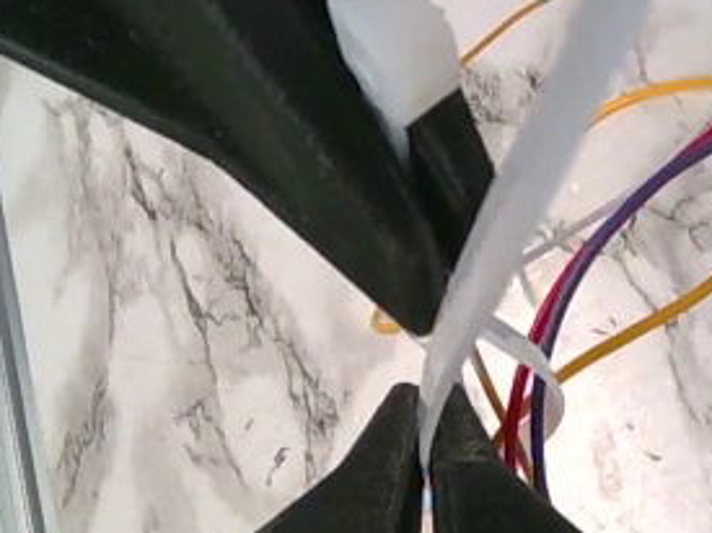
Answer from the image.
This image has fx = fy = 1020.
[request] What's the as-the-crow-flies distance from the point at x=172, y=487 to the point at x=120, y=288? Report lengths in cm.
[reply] Around 6.5 centimetres
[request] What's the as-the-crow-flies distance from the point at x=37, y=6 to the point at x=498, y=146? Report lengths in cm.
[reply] Around 13.3 centimetres
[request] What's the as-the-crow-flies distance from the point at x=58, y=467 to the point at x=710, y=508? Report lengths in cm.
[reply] Around 21.4 centimetres
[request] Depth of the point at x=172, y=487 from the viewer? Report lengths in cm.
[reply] Around 28.8 centimetres
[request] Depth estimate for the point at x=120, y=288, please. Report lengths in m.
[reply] Around 0.317 metres
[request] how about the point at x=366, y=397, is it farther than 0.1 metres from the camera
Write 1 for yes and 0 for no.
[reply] 1
